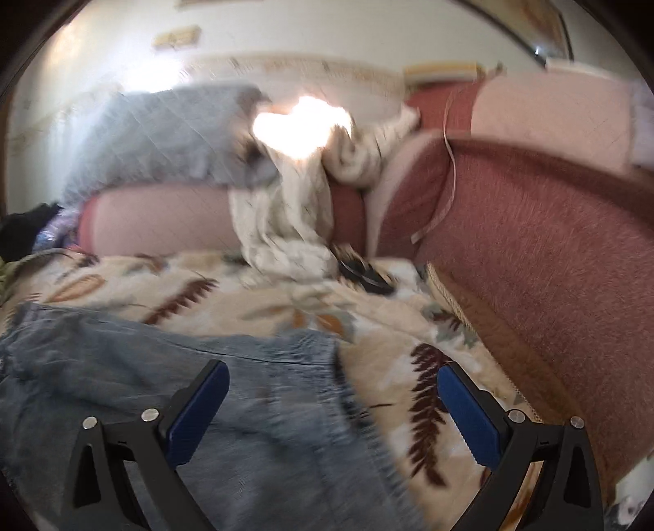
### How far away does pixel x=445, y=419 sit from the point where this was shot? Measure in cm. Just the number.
23.5

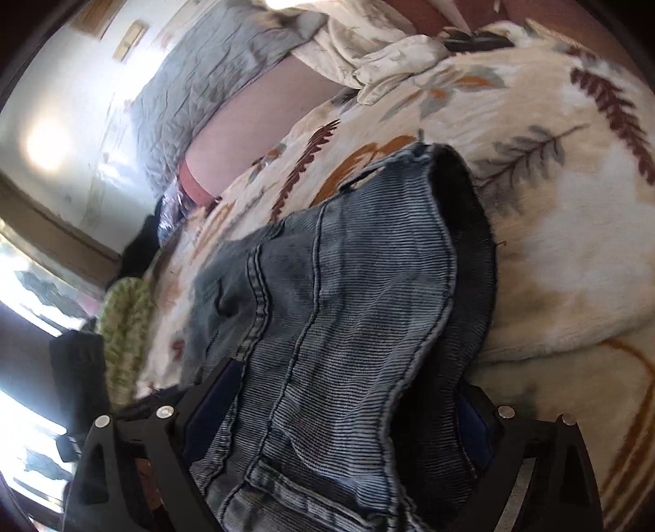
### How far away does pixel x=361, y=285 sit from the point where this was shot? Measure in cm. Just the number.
11.2

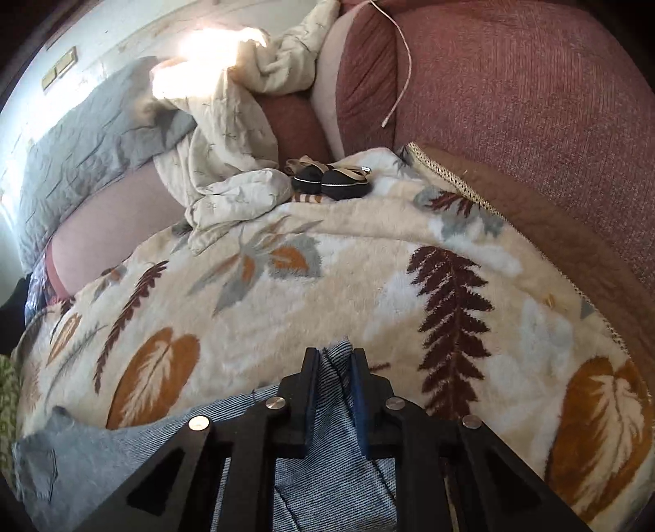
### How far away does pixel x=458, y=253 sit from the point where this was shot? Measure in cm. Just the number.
19.9

